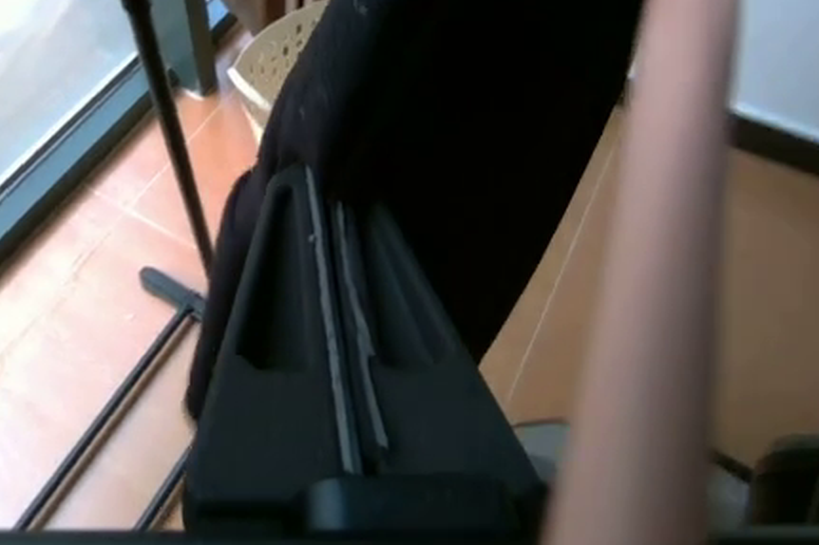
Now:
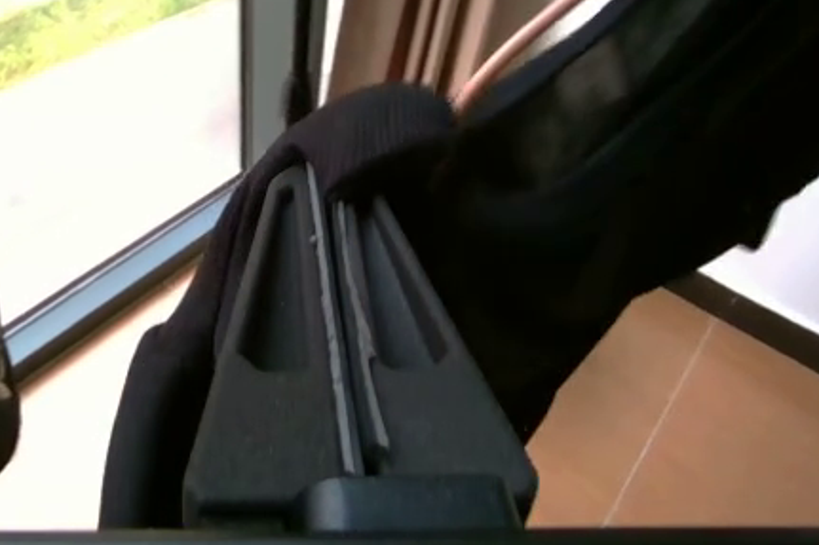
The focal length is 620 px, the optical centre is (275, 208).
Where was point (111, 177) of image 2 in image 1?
[42, 97]
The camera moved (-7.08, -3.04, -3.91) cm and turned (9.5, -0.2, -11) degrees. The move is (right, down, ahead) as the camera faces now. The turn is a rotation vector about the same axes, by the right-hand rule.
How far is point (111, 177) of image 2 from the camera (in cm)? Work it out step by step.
Match in image 1: (42, 97)
Lens distortion: small
With the camera's turn undone = (42, 97) rotated by (-9.5, 0.2, 11) degrees = (65, 159)
Shift in x = 65 - 111 = -46 px
Pixels from centre = 65 - 275 = -210 px
Depth = (focal length * move right - pixels from centre * move ahead) / shift = (620 * (-7.08) - (-210) * (-3.91)) / (-46) = (-4389.6 - 821.1) / (-46) = -5210.7 / (-46) = 113.3 cm
